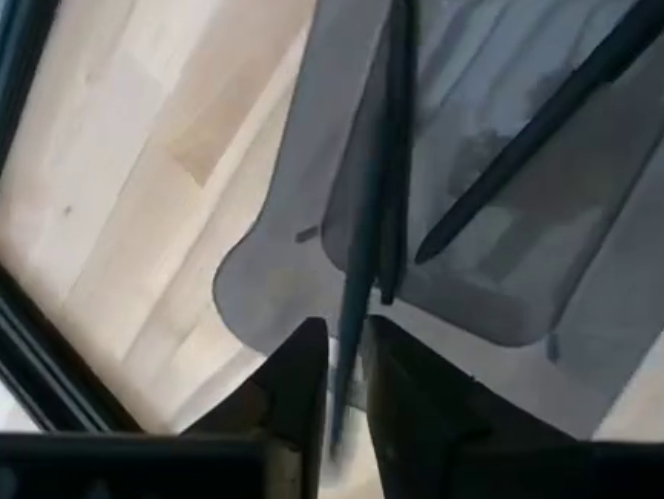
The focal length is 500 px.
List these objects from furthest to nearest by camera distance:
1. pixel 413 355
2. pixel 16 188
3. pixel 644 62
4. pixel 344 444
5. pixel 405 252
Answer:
pixel 16 188, pixel 344 444, pixel 405 252, pixel 644 62, pixel 413 355

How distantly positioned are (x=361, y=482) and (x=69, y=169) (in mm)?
279

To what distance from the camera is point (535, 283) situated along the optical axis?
227 mm

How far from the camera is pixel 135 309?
33.6 cm

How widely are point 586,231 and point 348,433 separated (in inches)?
6.64

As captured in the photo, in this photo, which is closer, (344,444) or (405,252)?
(405,252)

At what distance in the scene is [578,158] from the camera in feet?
0.685

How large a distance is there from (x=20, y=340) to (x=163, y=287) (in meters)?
0.151

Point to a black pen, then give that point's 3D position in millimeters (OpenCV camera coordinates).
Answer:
[373, 206], at (20, -21, 248)

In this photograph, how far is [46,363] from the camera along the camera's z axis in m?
0.366

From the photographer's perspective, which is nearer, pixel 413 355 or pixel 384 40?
pixel 413 355

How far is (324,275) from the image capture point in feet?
0.862

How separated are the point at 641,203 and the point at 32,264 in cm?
39.5

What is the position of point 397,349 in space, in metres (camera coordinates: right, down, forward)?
(0.011, 0.017, 0.087)

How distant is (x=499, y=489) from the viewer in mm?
50

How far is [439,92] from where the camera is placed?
22.4 cm

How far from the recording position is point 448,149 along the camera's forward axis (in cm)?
22.8

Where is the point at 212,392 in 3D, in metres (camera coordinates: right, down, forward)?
(-0.081, 0.096, 0.327)
